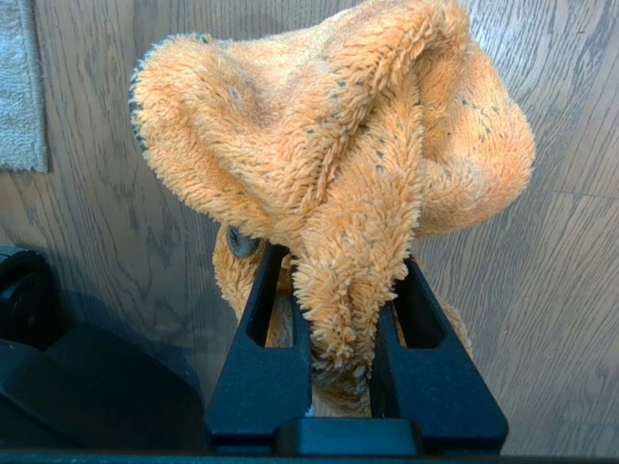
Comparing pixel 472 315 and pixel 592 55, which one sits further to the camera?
pixel 472 315

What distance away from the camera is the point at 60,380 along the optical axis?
0.384m

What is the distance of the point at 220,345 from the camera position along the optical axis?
53.6 cm

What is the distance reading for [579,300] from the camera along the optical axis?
49.7 centimetres

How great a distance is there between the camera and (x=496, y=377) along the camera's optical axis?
54.9cm

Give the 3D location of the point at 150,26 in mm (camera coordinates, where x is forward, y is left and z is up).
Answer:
(383, 151, 195)

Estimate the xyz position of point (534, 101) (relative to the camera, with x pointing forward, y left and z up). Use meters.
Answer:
(0.404, -0.217, 0.127)

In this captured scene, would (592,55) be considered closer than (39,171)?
Yes

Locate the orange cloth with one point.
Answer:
[336,128]

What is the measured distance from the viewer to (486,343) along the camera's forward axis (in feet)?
1.726

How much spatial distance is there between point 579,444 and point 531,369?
175mm

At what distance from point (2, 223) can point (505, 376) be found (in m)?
0.656

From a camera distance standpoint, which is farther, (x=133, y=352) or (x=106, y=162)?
(x=133, y=352)

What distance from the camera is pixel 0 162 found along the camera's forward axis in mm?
418

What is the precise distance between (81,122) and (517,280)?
1.687 feet

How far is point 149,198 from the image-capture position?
45.4 cm

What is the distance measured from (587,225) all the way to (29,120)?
0.601 m

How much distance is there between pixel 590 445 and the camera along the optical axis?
60.1 centimetres
